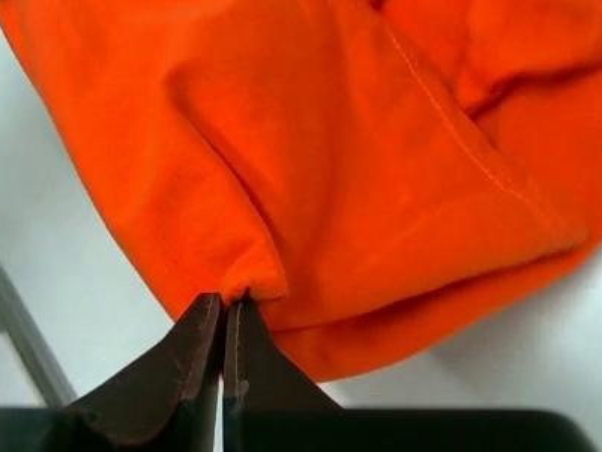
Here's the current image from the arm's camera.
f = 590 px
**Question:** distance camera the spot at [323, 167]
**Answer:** 21.1 cm.

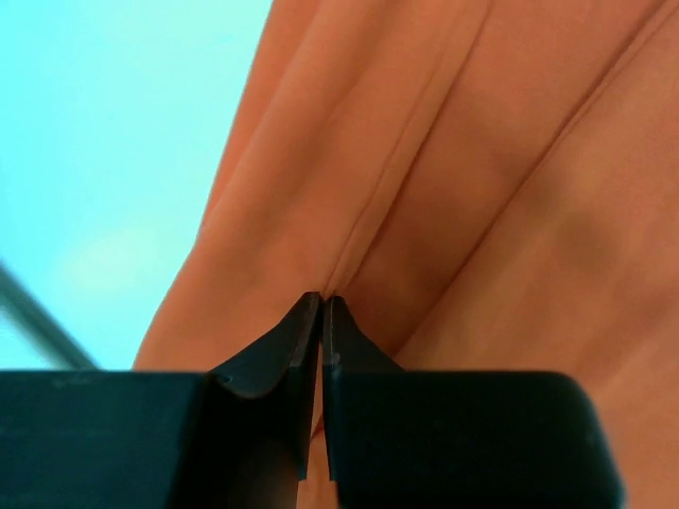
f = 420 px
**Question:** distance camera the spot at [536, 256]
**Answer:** 12.8 cm.

